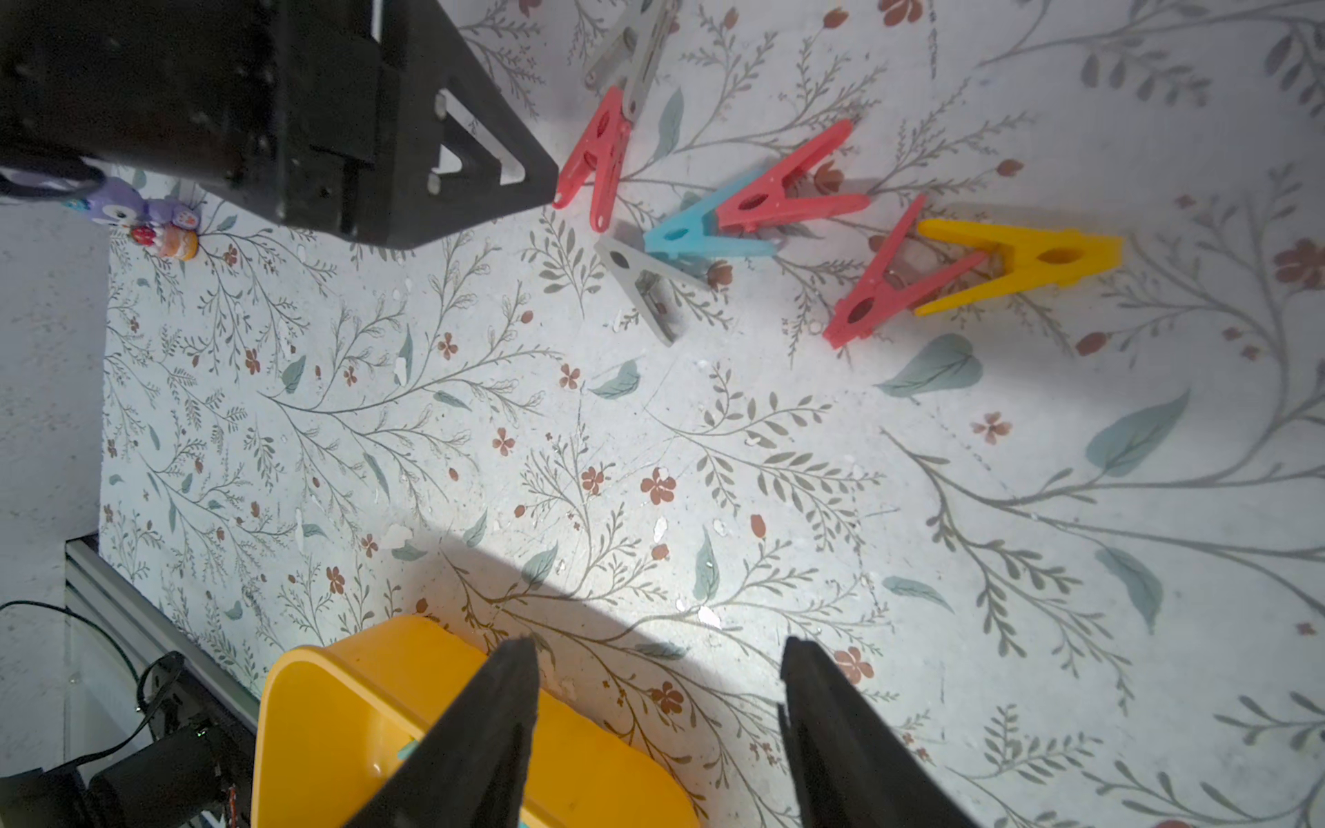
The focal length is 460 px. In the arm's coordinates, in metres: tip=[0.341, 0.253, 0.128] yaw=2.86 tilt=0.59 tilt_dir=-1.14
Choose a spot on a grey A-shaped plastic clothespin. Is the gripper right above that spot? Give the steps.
Grey A-shaped plastic clothespin: at (637, 36)
Spot straight below the gripper: (765, 525)
Offset right in the image ≈ -0.059 m
Offset up in the image ≈ 0.203 m
Image right, in the arm's axes = (cos(yaw), sin(yaw)) = (cos(2.86), sin(2.86)) = (-0.961, 0.278)
Image up, in the arm's axes = (-sin(yaw), cos(yaw)) = (-0.278, -0.961)
Move = offset right * image right + offset up * image up = -0.059 * (-0.961, 0.278) + 0.203 * (-0.278, -0.961) = (0.000, -0.211) m
New position = tip + move = (0.341, 0.253) + (0.000, -0.211) = (0.341, 0.042) m
Length of the move = sqrt(0.000^2 + (-0.211)^2) = 0.211 m
Lined up (within 0.02 m)? 0.211 >= 0.02, so no
